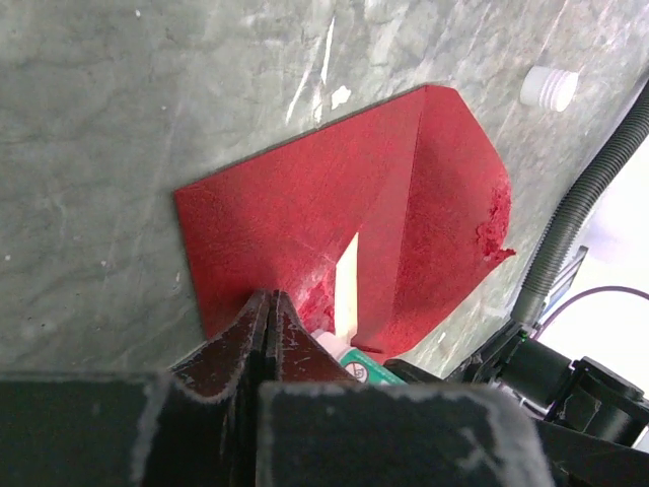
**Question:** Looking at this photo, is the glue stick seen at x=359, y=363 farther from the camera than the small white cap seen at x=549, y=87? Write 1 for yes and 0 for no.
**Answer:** 0

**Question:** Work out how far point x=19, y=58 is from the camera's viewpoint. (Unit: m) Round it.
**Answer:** 0.07 metres

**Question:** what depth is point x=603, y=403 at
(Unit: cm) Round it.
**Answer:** 43 centimetres

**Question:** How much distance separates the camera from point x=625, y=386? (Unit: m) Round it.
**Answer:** 0.44 metres

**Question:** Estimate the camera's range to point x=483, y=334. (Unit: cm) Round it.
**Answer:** 44 centimetres

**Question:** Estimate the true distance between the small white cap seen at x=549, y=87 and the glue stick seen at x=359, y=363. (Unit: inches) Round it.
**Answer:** 7 inches

